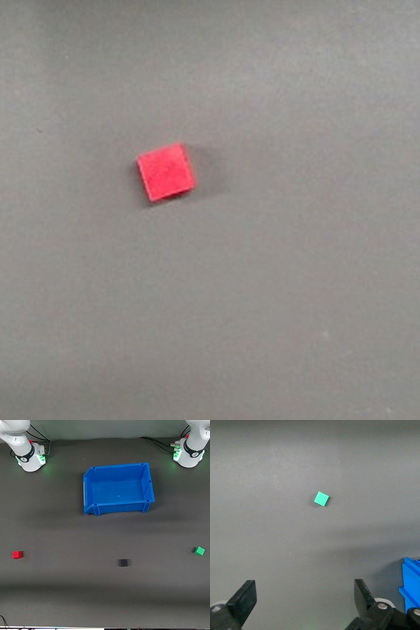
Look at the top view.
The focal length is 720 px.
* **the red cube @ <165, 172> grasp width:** 4 cm.
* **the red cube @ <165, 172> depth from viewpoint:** 57 cm.
